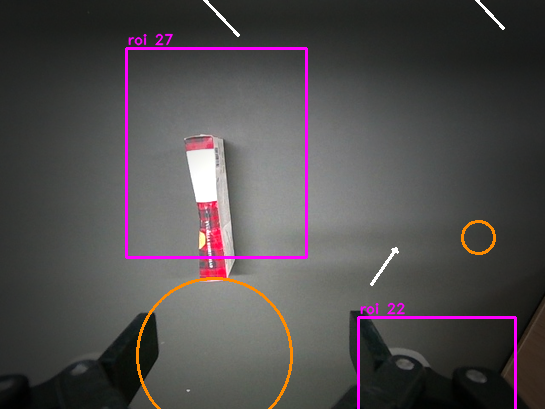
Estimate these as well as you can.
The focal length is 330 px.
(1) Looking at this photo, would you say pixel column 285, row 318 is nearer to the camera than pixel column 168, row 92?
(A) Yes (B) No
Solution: (B) No
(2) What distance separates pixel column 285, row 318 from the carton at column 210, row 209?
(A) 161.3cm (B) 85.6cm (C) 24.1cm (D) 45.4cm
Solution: (C) 24.1cm
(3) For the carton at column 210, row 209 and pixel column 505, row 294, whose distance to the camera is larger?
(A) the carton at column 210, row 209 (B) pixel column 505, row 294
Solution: (B) pixel column 505, row 294
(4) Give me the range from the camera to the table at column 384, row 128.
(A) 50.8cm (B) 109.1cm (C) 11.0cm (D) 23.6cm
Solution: (A) 50.8cm
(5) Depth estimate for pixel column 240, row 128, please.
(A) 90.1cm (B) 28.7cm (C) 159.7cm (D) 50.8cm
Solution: (D) 50.8cm
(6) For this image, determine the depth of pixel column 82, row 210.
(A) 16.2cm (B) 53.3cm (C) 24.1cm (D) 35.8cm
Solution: (B) 53.3cm
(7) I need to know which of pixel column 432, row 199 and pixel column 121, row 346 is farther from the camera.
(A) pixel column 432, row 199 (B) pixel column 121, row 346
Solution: (A) pixel column 432, row 199
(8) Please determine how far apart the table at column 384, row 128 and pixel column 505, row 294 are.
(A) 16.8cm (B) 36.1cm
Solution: (B) 36.1cm
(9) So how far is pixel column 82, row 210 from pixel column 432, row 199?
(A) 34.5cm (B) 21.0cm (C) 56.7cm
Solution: (C) 56.7cm
